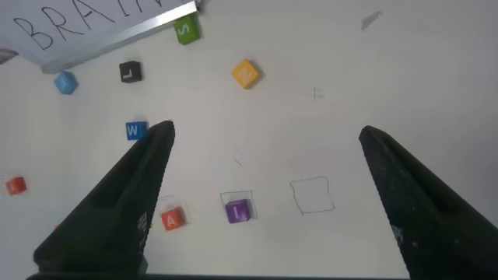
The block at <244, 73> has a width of 33 millimetres.
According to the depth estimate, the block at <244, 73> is 343 millimetres from the camera.
